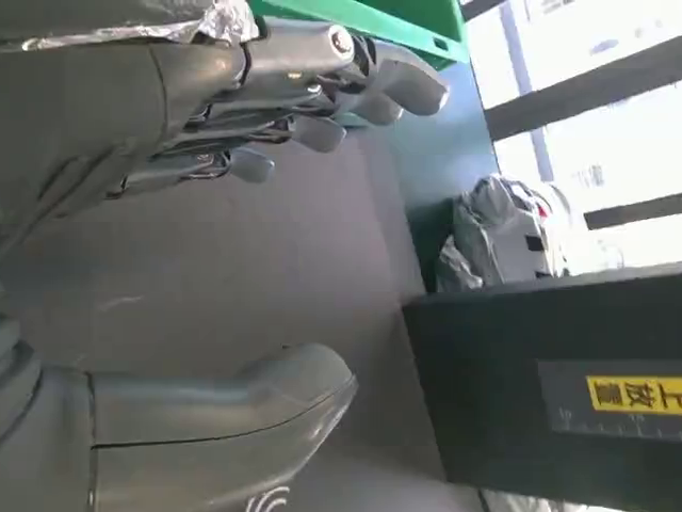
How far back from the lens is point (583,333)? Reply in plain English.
I'd estimate 29.6 centimeters.
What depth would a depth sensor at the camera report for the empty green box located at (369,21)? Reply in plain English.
I'd say 24.8 centimeters.
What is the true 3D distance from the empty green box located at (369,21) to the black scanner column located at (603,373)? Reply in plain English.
Around 25.4 centimeters.
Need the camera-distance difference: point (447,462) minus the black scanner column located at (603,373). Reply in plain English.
It's 8.2 centimeters deeper.
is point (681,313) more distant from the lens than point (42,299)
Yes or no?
yes
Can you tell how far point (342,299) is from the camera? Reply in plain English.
I'd say 31.8 centimeters.
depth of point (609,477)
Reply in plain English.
The camera is 30.1 centimeters from point (609,477).
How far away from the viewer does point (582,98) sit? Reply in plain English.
Its depth is about 200.5 centimeters.
